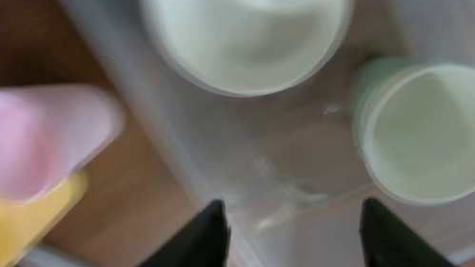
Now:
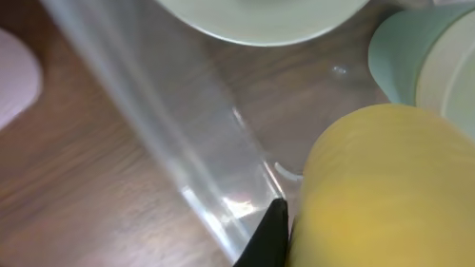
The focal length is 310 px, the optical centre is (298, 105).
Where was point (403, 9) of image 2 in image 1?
[382, 55]
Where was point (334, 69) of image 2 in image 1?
[327, 108]
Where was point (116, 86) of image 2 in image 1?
[168, 127]
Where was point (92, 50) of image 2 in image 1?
[152, 102]
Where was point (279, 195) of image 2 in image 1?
[294, 214]
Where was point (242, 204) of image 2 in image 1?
[264, 221]
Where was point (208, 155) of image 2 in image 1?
[235, 179]
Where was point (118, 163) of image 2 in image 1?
[169, 186]
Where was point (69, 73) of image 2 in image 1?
[138, 119]
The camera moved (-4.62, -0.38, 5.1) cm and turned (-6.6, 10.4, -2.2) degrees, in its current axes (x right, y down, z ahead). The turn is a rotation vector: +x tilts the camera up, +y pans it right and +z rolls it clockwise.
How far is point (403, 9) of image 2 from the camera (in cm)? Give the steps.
Match in image 1: (382, 55)
Lens distortion: small
With the camera's turn undone = (382, 55) rotated by (6.6, -10.4, 2.2) degrees = (328, 22)
Parallax in x = 328 − 403 = -75 px
Pixels from centre = 328 − 298 = 30 px
Depth = (focal length × move right − pixels from centre × move ahead) / parallax = (310 × (-4.62) − 30 × 5.1) / (-75) = (-1432.2 − 153) / (-75) = -1585.2 / (-75) = 21.1 cm
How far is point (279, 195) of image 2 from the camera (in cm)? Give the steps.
Match in image 1: (294, 214)
Lens distortion: small
With the camera's turn undone = (294, 214) rotated by (6.6, -10.4, 2.2) degrees = (235, 176)
Parallax in x = 235 − 279 = -44 px
Pixels from centre = 235 − 298 = -63 px
Depth = (focal length × move right − pixels from centre × move ahead) / parallax = (310 × (-4.62) − (-63) × 5.1) / (-44) = (-1432.2 − (-321.3)) / (-44) = -1110.9 / (-44) = 25.2 cm
